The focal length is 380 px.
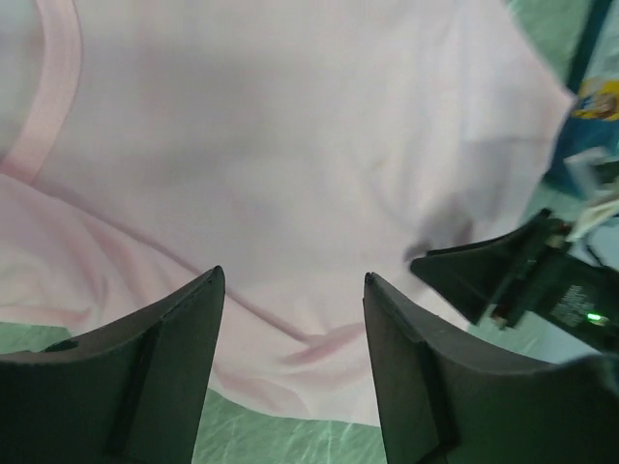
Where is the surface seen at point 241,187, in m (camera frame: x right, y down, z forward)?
(-0.043, -0.031, 0.246)

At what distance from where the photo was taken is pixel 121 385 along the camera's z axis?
7.1cm

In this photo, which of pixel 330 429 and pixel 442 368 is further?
pixel 330 429

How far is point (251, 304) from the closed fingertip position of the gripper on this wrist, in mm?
141

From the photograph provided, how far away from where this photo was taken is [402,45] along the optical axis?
0.936 feet

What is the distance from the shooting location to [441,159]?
356mm

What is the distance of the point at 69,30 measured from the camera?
170 millimetres

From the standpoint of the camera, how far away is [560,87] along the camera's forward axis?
44.3 centimetres

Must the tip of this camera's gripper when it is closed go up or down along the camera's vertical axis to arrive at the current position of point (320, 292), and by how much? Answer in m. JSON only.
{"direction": "down", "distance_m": 0.031}

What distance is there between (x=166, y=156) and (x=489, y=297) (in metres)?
0.266

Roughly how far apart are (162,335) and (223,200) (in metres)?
0.161

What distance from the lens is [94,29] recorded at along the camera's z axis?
176 mm

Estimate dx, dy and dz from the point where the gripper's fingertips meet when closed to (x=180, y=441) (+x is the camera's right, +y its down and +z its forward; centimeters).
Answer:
(-2.9, 3.9, -4.7)

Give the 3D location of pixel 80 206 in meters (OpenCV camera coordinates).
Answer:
(-0.119, -0.015, 0.196)

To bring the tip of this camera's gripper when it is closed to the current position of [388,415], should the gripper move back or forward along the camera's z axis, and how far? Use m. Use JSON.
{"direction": "back", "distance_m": 0.043}

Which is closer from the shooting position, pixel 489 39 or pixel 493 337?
pixel 489 39

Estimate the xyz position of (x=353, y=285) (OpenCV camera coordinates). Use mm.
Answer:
(41, 46, 340)

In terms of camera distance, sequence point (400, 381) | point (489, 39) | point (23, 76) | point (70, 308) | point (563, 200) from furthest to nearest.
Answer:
point (563, 200) > point (489, 39) > point (70, 308) > point (23, 76) > point (400, 381)

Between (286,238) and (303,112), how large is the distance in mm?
90

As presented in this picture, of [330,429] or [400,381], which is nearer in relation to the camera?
[400,381]

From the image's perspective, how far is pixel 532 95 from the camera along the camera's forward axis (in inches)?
16.30

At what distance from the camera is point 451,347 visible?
0.076 metres

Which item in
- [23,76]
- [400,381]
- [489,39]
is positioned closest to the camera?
[400,381]

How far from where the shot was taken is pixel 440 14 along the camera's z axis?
0.974ft

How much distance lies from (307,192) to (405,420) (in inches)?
8.10

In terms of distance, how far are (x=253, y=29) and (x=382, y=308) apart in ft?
0.602
